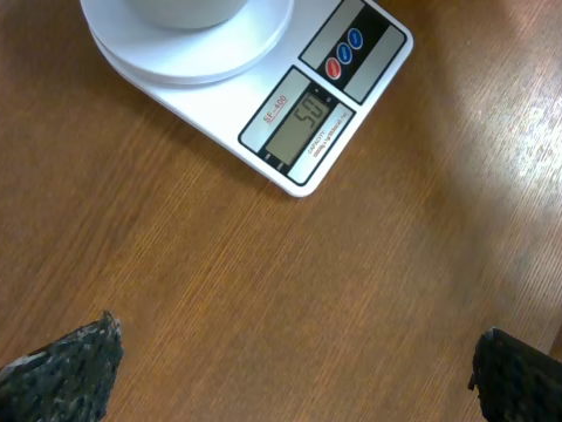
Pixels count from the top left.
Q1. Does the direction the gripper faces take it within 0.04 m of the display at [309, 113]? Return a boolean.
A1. true

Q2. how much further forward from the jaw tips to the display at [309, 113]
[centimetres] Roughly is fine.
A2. 20 cm

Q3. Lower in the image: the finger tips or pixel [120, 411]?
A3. pixel [120, 411]

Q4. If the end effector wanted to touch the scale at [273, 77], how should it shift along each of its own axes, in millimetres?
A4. left: 21 mm, up: 39 mm, forward: 206 mm

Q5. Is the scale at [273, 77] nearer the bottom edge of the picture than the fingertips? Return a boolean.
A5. false

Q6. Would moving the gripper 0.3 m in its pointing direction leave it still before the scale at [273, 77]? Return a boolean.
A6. false

